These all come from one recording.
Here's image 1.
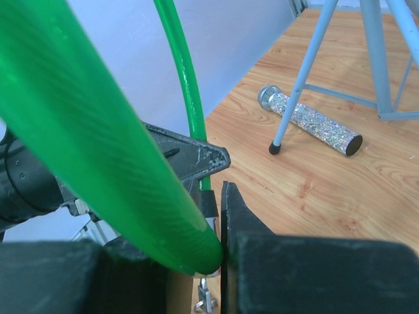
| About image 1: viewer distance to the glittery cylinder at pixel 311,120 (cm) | 50.0 |
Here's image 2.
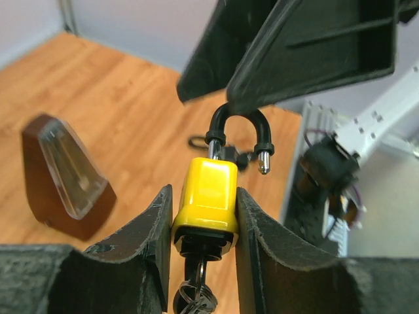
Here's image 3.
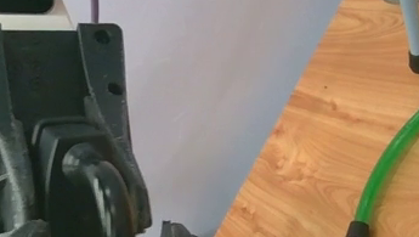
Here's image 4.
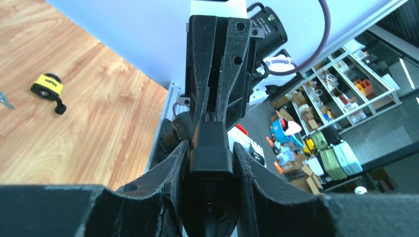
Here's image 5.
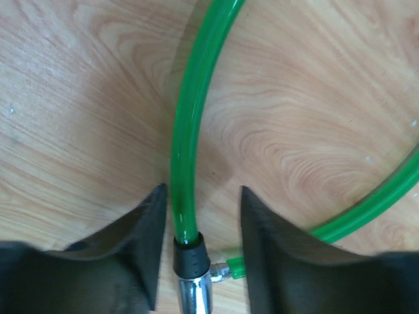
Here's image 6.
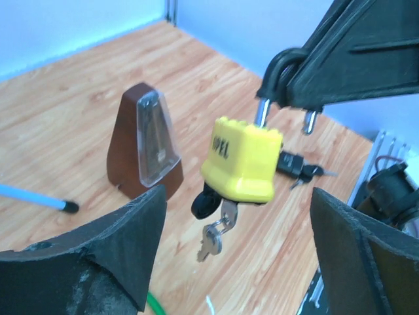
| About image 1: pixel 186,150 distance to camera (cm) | 20.5 |
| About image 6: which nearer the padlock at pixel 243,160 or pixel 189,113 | padlock at pixel 243,160 |
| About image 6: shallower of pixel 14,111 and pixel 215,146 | pixel 215,146 |
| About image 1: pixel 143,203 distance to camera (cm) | 4.8 |
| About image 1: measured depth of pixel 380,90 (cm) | 39.9 |
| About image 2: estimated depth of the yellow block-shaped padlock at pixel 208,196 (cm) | 12.1 |
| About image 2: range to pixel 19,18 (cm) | 69.5 |
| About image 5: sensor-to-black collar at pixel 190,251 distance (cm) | 14.9 |
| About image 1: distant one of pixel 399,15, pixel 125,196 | pixel 399,15 |
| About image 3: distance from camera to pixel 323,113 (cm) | 69.0 |
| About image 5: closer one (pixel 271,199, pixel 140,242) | pixel 140,242 |
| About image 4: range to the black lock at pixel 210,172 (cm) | 9.9 |
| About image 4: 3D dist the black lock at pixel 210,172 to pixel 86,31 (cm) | 70.6 |
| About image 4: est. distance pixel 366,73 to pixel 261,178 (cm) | 491.2 |
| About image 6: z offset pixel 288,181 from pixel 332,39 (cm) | 44.0 |
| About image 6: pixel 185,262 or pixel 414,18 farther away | pixel 185,262 |
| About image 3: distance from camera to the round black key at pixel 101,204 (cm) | 14.4 |
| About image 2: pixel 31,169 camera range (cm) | 35.2 |
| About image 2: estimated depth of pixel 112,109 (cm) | 63.6 |
